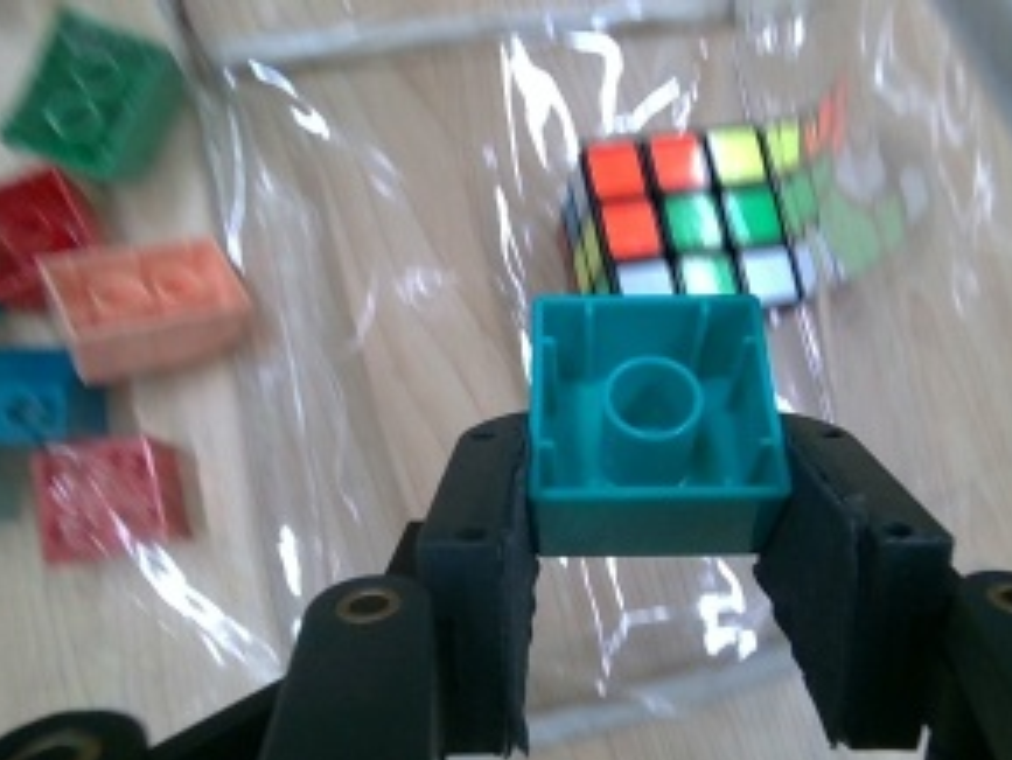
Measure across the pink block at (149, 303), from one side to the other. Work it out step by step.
Real size ≈ 3.6 cm
Edges: (137, 250), (165, 369)
Apparent size = √((165 - 137)² + (369 - 250)²) = 122 px
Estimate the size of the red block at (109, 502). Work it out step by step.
Real size ≈ 3.4 cm
Edges: (99, 438), (119, 556)
Apparent size = √((119 - 99)² + (556 - 438)²) = 120 px
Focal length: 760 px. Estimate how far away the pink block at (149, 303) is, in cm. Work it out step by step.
Depth = focal length · real size / apparent size = 760 · 3.6 / 122 = 22.4 cm
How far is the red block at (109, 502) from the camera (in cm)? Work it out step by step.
Depth = focal length · real size / apparent size = 760 · 3.4 / 120 = 21.5 cm
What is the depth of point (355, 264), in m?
0.254
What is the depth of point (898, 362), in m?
0.282
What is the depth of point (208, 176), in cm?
25.1
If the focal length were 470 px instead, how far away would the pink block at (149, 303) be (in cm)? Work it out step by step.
Depth = focal length · real size / apparent size = 470 · 3.6 / 122 = 13.9 cm
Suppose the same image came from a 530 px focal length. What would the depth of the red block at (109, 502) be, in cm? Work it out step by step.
Depth = focal length · real size / apparent size = 530 · 3.4 / 120 = 15.0 cm
